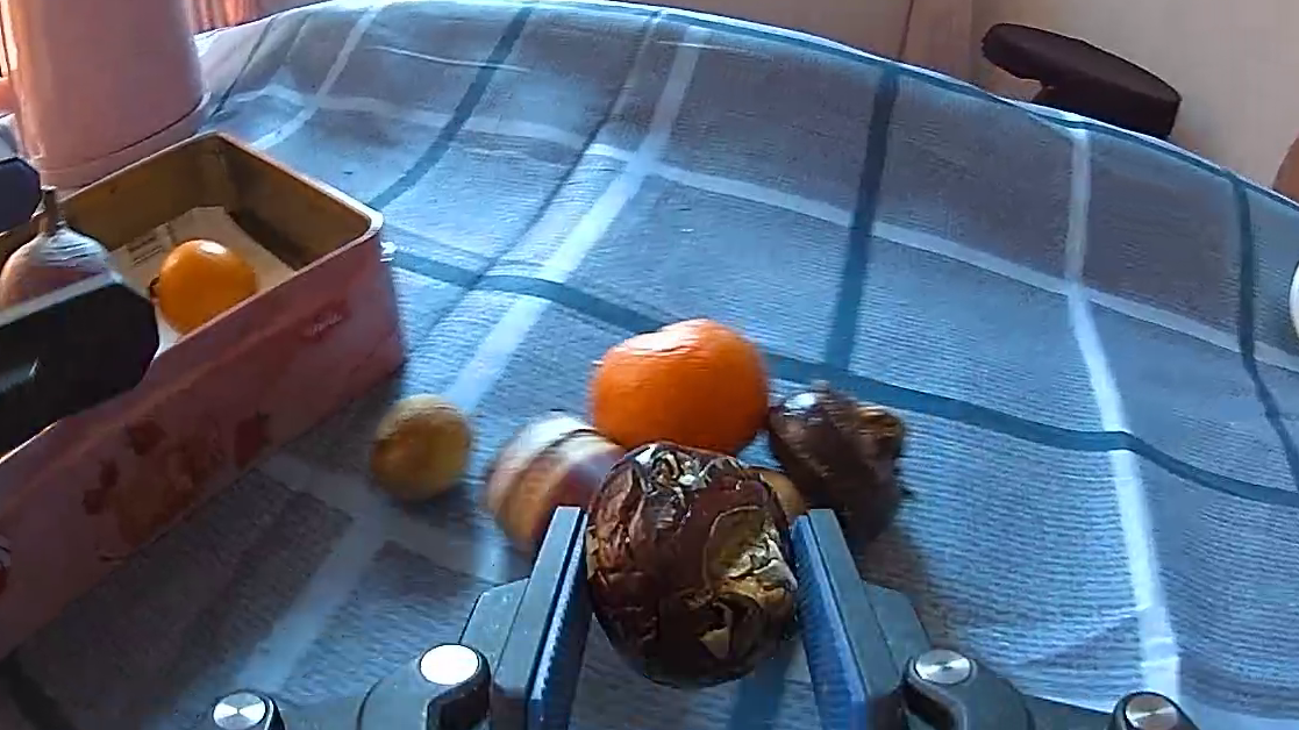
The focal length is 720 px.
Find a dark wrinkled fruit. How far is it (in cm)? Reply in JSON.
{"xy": [683, 537], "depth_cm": 10.0}
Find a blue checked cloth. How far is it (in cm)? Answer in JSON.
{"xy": [1135, 500], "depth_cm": 19.0}
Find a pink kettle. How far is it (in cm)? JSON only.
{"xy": [108, 38], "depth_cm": 28.2}
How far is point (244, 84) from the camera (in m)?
0.385
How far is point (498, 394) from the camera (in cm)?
20.9
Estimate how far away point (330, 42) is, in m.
0.377
